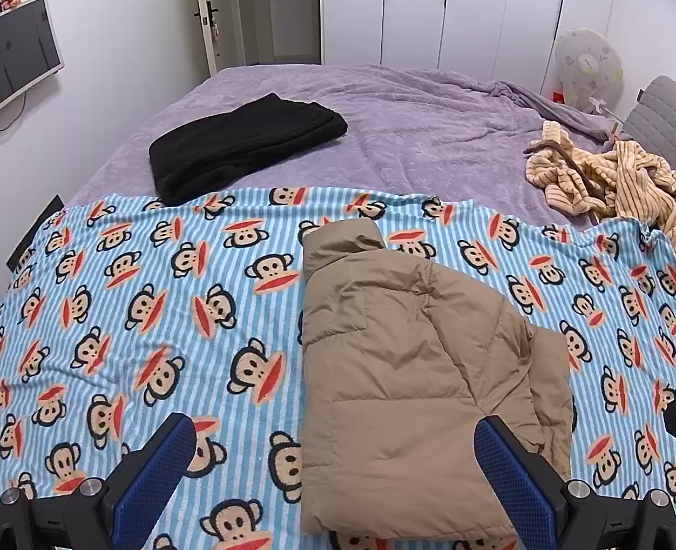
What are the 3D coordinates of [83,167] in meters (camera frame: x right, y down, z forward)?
(-1.278, -0.601, 1.271)

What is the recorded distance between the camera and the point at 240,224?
575 mm

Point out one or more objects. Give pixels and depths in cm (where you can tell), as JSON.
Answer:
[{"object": "folded black garment", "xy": [243, 146], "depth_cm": 67.3}, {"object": "tan puffer jacket", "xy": [411, 378], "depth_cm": 28.4}, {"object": "purple bedspread", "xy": [427, 130], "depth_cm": 86.4}, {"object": "crumpled striped beige garment", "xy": [632, 189]}, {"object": "blue striped monkey-print blanket", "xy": [141, 330], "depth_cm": 42.8}]

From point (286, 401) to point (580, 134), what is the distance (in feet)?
4.520

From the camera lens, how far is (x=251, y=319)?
0.446 metres

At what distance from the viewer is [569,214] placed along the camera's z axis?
666 millimetres

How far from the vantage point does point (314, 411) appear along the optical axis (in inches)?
11.35

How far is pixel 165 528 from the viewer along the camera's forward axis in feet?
0.809

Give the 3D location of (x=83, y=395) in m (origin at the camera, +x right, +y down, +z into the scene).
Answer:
(-0.367, 0.158, 0.351)

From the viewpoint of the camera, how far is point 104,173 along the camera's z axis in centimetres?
70.5

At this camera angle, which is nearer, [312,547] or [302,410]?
[312,547]

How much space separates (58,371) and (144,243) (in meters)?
0.279

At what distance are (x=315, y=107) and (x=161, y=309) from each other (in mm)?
660

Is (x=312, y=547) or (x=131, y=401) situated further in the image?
(x=131, y=401)

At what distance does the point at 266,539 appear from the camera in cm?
26.5

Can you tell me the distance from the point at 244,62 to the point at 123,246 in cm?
332.7

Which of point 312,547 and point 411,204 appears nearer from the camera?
point 312,547

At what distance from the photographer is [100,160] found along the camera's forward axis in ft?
4.503
